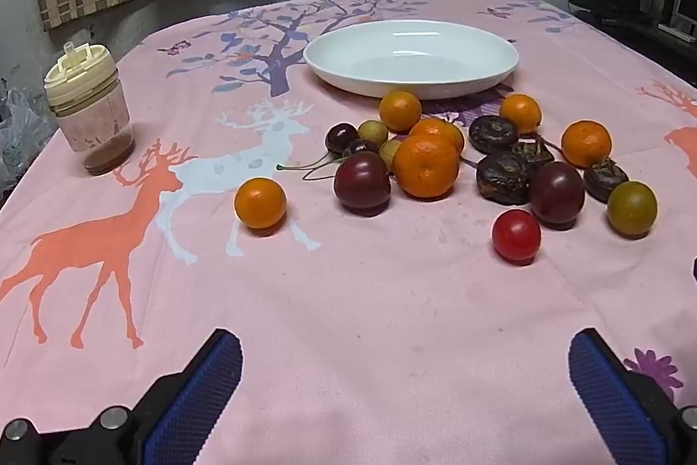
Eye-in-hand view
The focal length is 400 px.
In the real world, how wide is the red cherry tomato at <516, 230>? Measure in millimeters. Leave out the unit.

30

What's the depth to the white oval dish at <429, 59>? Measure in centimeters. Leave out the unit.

49.3

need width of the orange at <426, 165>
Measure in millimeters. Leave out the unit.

45

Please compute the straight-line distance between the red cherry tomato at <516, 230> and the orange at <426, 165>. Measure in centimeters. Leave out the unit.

7.5

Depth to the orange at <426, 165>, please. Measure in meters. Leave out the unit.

0.266

